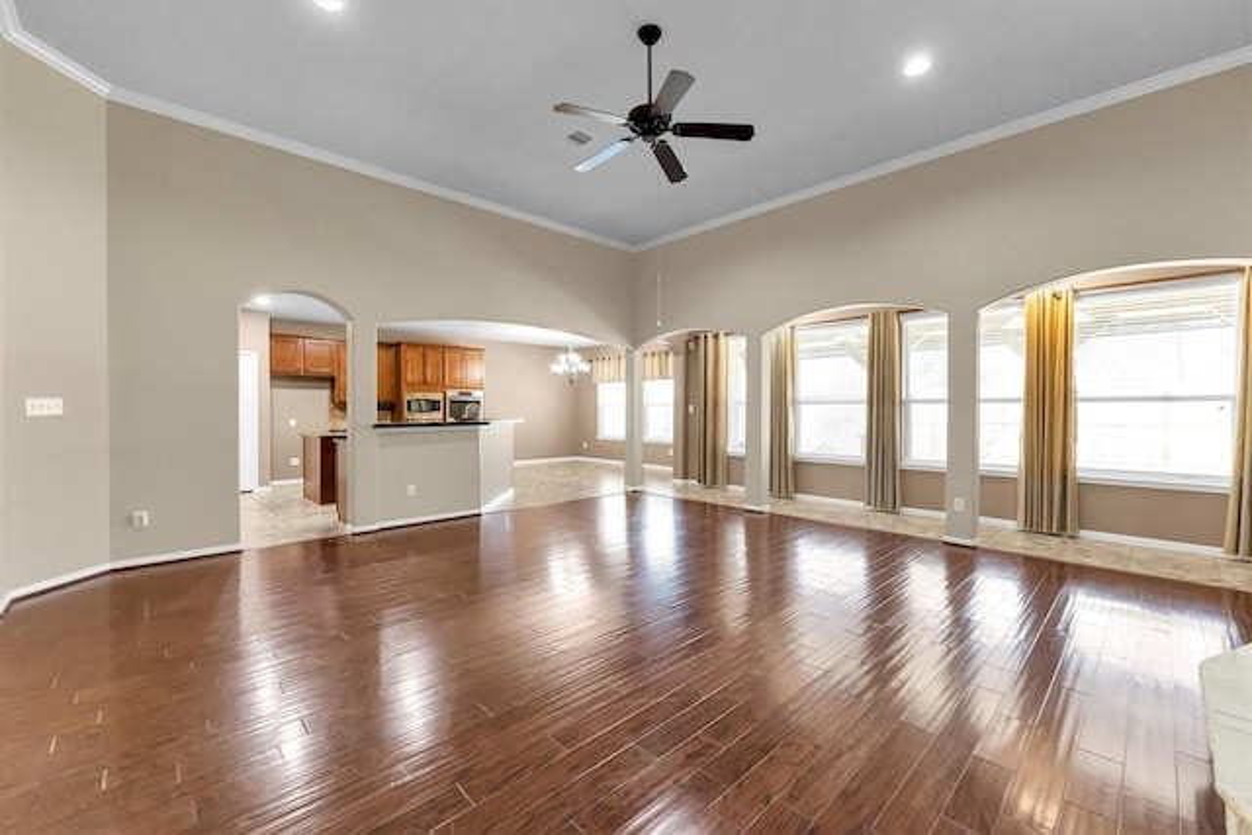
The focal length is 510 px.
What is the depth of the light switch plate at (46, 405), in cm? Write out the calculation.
Opposite edges: (24, 407), (63, 406)
Actual span ≈ 26.8 cm
Apparent span = sqrt((63 - 24)^2 + (407 - 406)^2) = 39 px
Depth = focal length * actual span / apparent span = 510 * 26.8 / 39 = 350.5 cm
